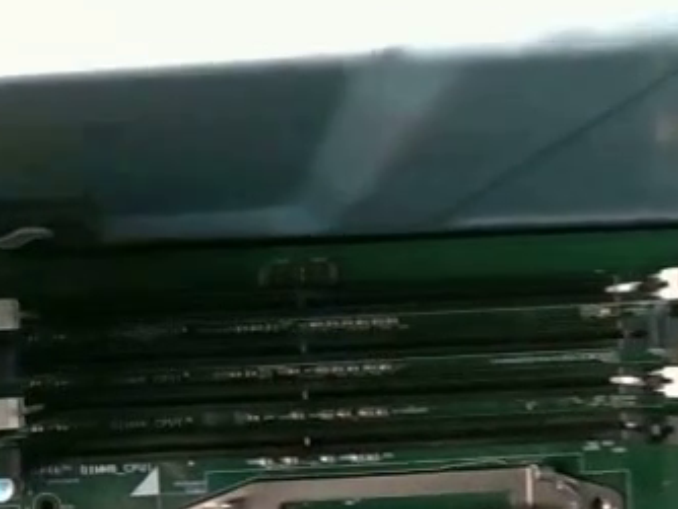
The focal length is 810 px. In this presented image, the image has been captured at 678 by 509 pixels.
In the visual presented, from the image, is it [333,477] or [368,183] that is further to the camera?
[333,477]

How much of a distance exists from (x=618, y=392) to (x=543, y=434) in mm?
19

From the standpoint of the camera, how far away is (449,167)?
128 mm

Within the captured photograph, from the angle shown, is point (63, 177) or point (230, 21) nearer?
point (230, 21)

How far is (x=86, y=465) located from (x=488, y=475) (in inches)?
3.57

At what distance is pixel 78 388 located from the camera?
0.564ft

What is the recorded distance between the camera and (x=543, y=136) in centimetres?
11.4

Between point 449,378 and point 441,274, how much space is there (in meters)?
0.02

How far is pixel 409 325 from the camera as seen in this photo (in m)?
0.18

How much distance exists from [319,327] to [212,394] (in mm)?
28

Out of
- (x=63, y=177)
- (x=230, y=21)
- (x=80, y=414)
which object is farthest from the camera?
(x=80, y=414)

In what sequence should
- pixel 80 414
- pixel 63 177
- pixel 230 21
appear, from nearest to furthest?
pixel 230 21, pixel 63 177, pixel 80 414

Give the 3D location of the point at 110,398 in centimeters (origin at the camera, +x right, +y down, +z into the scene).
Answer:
(-5.1, 3.2, 17.3)

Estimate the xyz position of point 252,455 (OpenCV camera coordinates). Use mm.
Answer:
(-19, 45, 176)

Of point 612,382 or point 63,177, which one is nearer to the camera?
point 63,177

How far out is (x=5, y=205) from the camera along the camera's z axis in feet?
0.47

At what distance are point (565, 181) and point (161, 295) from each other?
0.288 ft

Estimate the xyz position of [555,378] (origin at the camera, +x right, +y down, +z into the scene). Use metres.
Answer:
(0.048, 0.028, 0.185)

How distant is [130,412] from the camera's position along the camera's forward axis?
6.83 inches

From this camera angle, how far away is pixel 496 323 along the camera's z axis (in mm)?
185

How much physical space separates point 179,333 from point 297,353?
27mm

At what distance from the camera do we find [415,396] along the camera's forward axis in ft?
0.59

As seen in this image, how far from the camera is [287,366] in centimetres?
17.8
